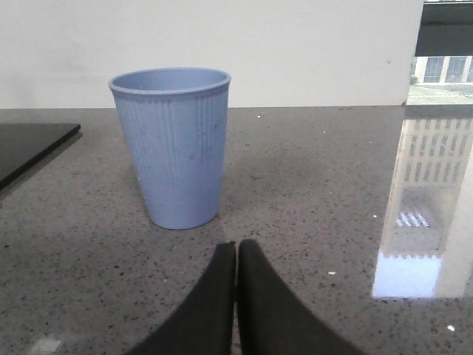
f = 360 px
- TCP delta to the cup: 4.0 centimeters left, 0.4 centimeters up, 12.6 centimeters forward
